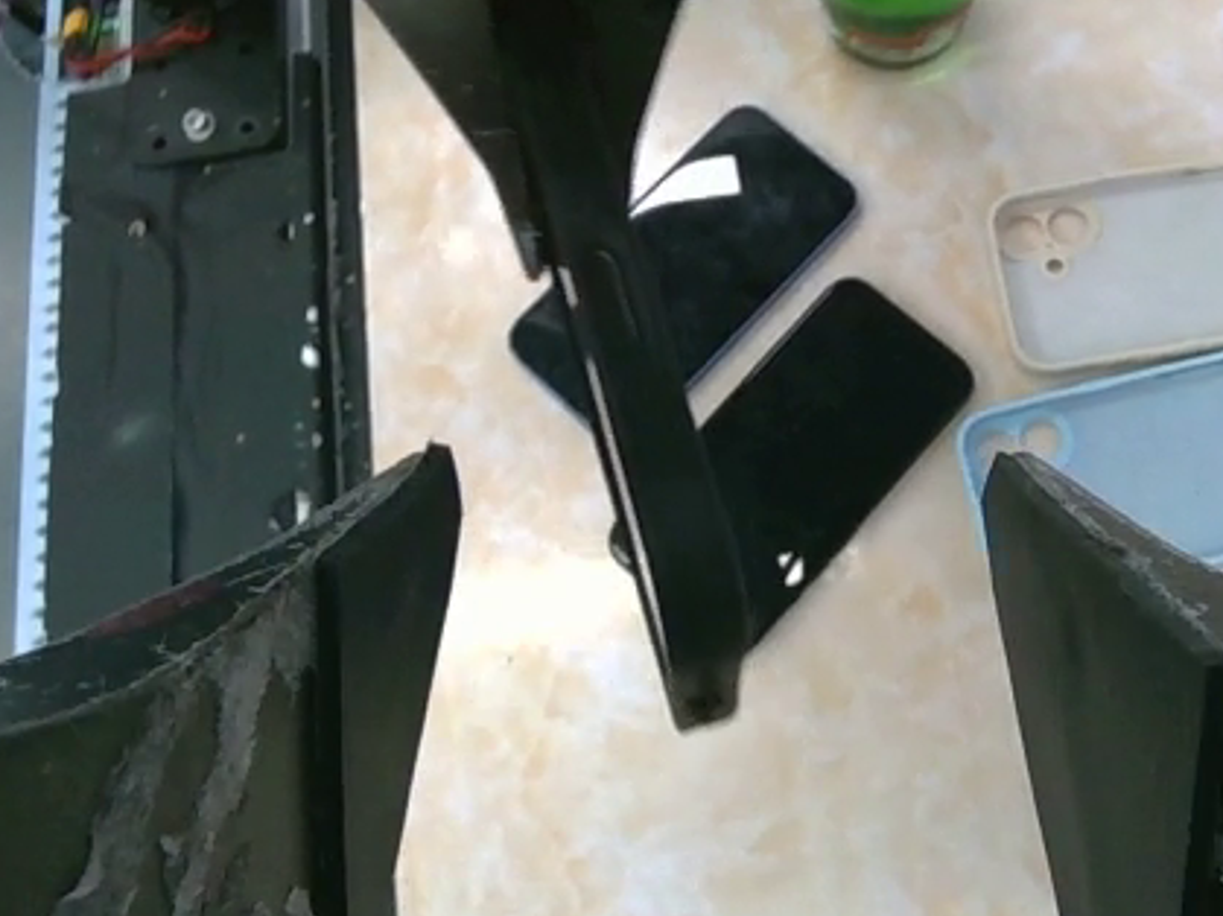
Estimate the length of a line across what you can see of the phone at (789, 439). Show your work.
Actual size ≈ 7.0 cm
Edges: (736, 392), (872, 512)
Apparent size = √((872 - 736)² + (512 - 392)²) = 181 px
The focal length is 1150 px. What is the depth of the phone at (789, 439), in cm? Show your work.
Depth = focal length × actual size / apparent size = 1150 × 7.0 / 181 = 44.5 cm
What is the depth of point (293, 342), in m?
0.479
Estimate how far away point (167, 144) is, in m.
0.503
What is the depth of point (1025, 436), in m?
0.440
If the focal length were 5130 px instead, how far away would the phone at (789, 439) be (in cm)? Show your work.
Depth = focal length × actual size / apparent size = 5130 × 7.0 / 181 = 198.4 cm
